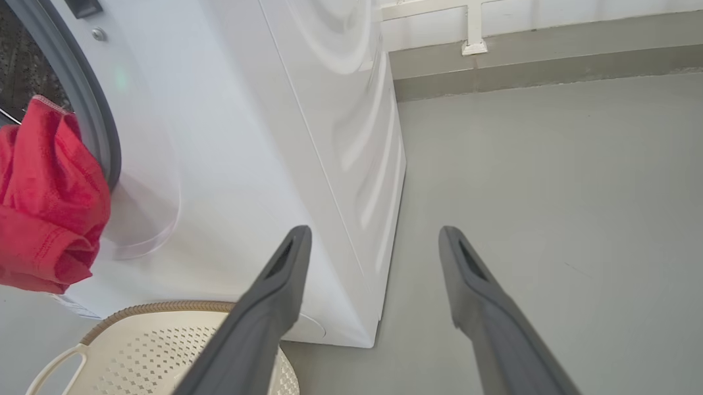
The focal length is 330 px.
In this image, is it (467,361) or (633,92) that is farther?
(633,92)

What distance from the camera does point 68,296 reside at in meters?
0.539

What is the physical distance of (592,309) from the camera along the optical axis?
412 mm

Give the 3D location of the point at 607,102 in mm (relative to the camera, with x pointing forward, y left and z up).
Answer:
(706, -596, 220)

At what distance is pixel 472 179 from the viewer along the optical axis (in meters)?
0.650

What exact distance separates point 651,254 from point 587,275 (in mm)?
99

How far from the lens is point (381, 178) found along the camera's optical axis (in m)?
0.497

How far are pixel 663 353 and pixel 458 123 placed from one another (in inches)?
23.03

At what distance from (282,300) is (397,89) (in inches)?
36.47

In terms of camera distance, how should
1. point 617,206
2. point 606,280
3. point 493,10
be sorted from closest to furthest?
point 606,280, point 617,206, point 493,10

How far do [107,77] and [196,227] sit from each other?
142 mm

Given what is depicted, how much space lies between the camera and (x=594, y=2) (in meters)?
0.873

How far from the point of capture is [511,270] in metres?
0.485

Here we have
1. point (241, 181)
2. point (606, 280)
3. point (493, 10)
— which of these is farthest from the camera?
point (493, 10)

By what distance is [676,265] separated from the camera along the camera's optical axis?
0.419 metres

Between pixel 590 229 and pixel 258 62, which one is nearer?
pixel 258 62

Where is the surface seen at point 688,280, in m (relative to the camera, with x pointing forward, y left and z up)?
(0.401, -0.448, -0.112)

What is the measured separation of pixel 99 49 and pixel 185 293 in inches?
12.34

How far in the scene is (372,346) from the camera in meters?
0.462

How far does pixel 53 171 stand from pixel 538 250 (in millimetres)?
602

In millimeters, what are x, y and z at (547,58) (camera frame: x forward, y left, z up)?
(803, -516, 367)

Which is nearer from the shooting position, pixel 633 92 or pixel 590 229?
pixel 590 229

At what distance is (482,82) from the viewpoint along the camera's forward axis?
2.832 feet
